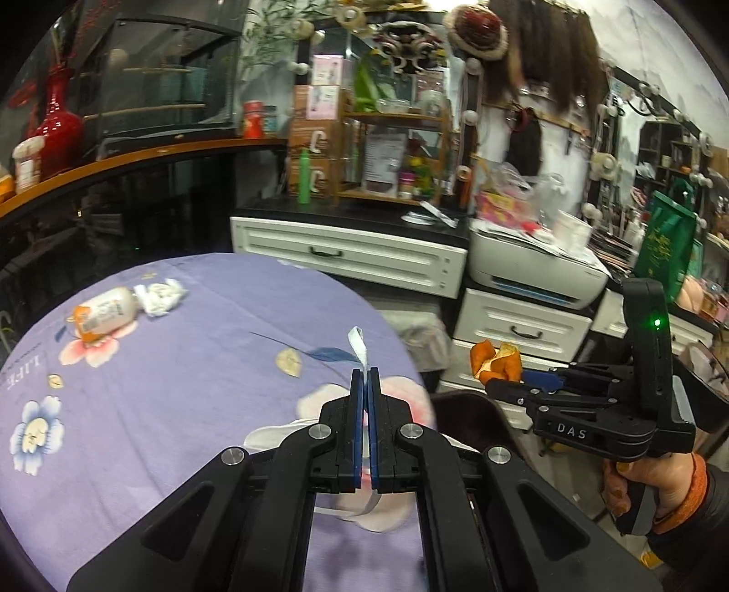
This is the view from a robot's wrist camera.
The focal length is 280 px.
Q1. Estimate the distance from the camera to point <457, 205>. A rough figure will do. Reply in plain English.
A1. The depth of point <457, 205> is 92 cm.

Q2. Determine whether point <141, 364> is positioned at a distance of less than 10 cm from the camera. (Y/N)
A2. N

Q3. For this image, is point <350, 93> less than 40 cm away from the camera? (Y/N)
A3. N

Q4. depth of point <167, 208>
A rough figure will do. Reply in plain English.
A4. Along the camera's viewing axis, point <167, 208> is 124 cm out.

